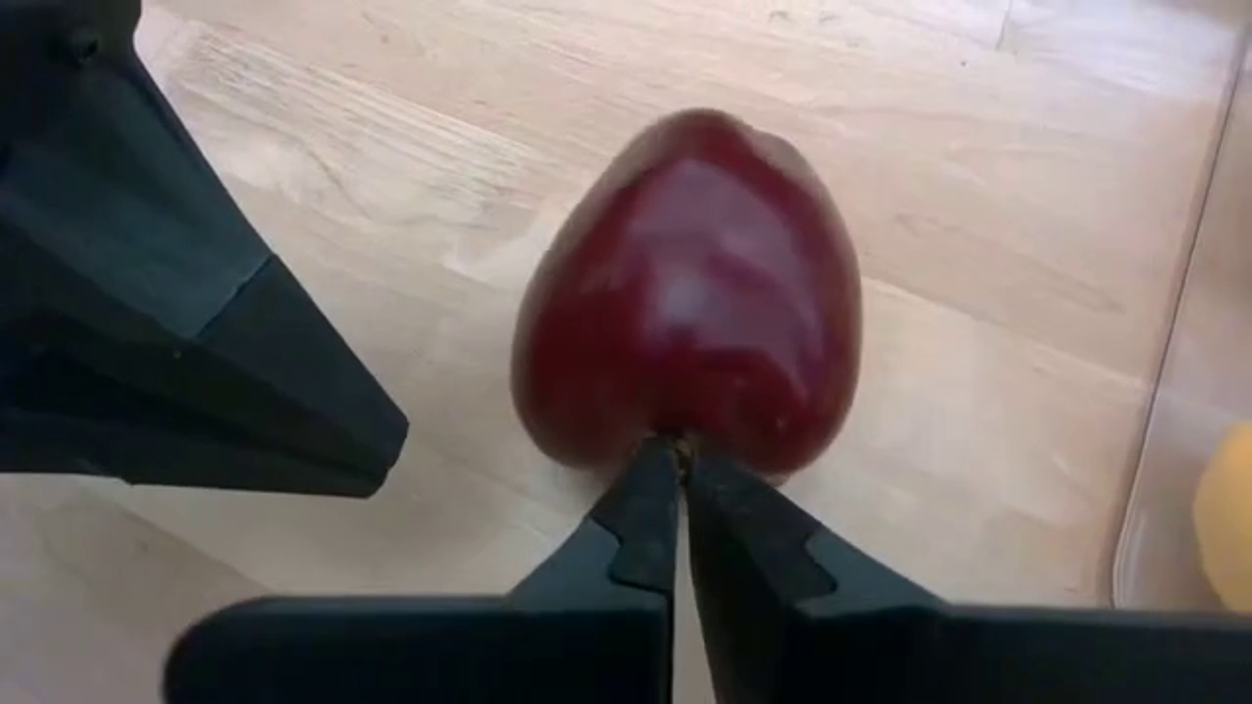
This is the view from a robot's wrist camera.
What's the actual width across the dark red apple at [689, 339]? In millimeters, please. 65
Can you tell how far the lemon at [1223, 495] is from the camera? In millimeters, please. 135
